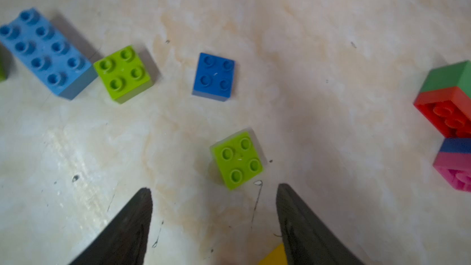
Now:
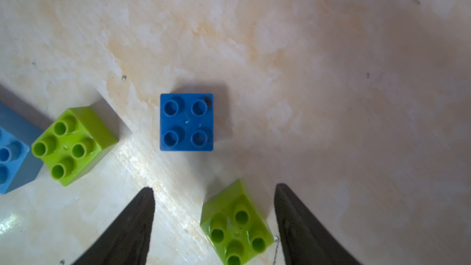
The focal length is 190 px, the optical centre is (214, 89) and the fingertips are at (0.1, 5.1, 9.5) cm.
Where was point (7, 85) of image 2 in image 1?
[71, 23]
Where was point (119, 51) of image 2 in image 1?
[168, 23]
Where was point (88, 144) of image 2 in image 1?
[142, 72]
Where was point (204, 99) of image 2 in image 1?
[230, 61]
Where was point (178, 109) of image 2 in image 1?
[213, 63]
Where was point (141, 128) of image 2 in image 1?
[173, 79]
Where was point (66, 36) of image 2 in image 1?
[130, 3]
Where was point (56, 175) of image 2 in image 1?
[112, 87]
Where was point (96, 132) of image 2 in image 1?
[145, 68]
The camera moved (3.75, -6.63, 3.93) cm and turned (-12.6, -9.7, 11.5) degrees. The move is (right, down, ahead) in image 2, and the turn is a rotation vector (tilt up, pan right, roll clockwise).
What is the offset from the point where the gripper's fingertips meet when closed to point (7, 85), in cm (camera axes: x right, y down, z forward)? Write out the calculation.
Same point in image 1: (71, 23)
Lens distortion: small
Corrected for the turn = (71, 23) rotated by (12.6, 9.7, -11.5) degrees = (93, 10)
Parallax in x = 93 - 7 = 86 px
Pixels from centre = 93 - 214 = -121 px
Depth = (focal length * move right - pixels from centre * move ahead) / parallax = (190 * 3.75 - (-121) * 3.93) / 86 = (712.5 - (-475.53)) / 86 = 1188.03 / 86 = 13.8 cm
Right of the camera = (x - centre x) * depth / focal length = (7 - 214) * 13.8 / 190 = -15.0 cm
Down from the camera = (y - centre y) * depth / focal length = (85 - 89) * 13.8 / 190 = -0.3 cm
From the fingertips = (right, down, depth) - fingertips = (-15.0, -0.3, 13.8) - (0.1, 5.1, 9.5) = (-15.1, -5.4, 4.3) cm
Between the fingers? no
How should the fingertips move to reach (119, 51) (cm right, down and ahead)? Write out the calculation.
Same point in image 1: (168, 23)
Lens distortion: small
Corrected for the turn = (168, 23) rotated by (12.6, 9.7, -11.5) degrees = (181, -17)
Parallax in y = -17 - 51 = -68 px
Pixels from centre = -17 - 89 = -106 px
Depth = (focal length * move down - pixels from centre * move ahead) / parallax = (190 * (-6.63) - (-106) * 3.93) / (-68) = (-1259.7 - (-416.58)) / (-68) = -843.12 / (-68) = 12.4 cm
Right of the camera: about -6.2 cm
Down from the camera: about -2.3 cm
From the fingertips = (right, down, depth) - fingertips = (-6.2, -2.3, 12.4) - (0.1, 5.1, 9.5) = (-6.3, -7.4, 2.9) cm
Between the fingers? no
